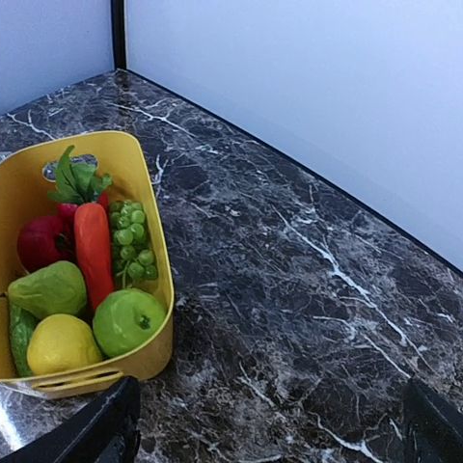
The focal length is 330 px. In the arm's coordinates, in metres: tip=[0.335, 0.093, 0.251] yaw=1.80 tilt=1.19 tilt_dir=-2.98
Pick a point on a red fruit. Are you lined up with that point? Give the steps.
Red fruit: pixel (45, 238)
Where the gripper would land, going straight down: (231, 452)
Offset right in the picture ~ -0.232 m
Offset up in the picture ~ 0.185 m
Picture right, in the arm's axes = (cos(yaw), sin(yaw)) = (cos(1.80), sin(1.80)) = (-0.227, 0.974)
Picture up, in the arm's axes = (-sin(yaw), cos(yaw)) = (-0.974, -0.227)
Move = offset right * picture right + offset up * picture up = -0.232 * (-0.227, 0.974) + 0.185 * (-0.974, -0.227) = (-0.128, -0.268) m
Target = tip + move = (0.335, 0.093) + (-0.128, -0.268) = (0.207, -0.175) m
Length of the move = sqrt((-0.128)**2 + (-0.268)**2) = 0.297 m
Lined up (within 0.02 m)? 0.297 >= 0.02, so no
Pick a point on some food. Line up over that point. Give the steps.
Food: pixel (129, 315)
Where the gripper would land, going straight down: (231, 452)
Offset right in the picture ~ -0.102 m
Offset up in the picture ~ 0.105 m
Picture right, in the arm's axes = (cos(yaw), sin(yaw)) = (cos(1.80), sin(1.80)) = (-0.227, 0.974)
Picture up, in the arm's axes = (-sin(yaw), cos(yaw)) = (-0.974, -0.227)
Move = offset right * picture right + offset up * picture up = -0.102 * (-0.227, 0.974) + 0.105 * (-0.974, -0.227) = (-0.079, -0.123) m
Target = tip + move = (0.335, 0.093) + (-0.079, -0.123) = (0.256, -0.030) m
Length of the move = sqrt((-0.079)**2 + (-0.123)**2) = 0.146 m
Lined up already (within 0.02 m)? 0.146 >= 0.02, so no
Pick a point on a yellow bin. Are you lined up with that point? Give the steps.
Yellow bin: pixel (13, 198)
Where the gripper would land, going straight down: (231, 452)
Offset right in the picture ~ -0.315 m
Offset up in the picture ~ 0.241 m
Picture right, in the arm's axes = (cos(yaw), sin(yaw)) = (cos(1.80), sin(1.80)) = (-0.227, 0.974)
Picture up, in the arm's axes = (-sin(yaw), cos(yaw)) = (-0.974, -0.227)
Move = offset right * picture right + offset up * picture up = -0.315 * (-0.227, 0.974) + 0.241 * (-0.974, -0.227) = (-0.163, -0.362) m
Target = tip + move = (0.335, 0.093) + (-0.163, -0.362) = (0.172, -0.269) m
Length of the move = sqrt((-0.163)**2 + (-0.362)**2) = 0.397 m
Lined up (within 0.02 m)? 0.397 >= 0.02, so no
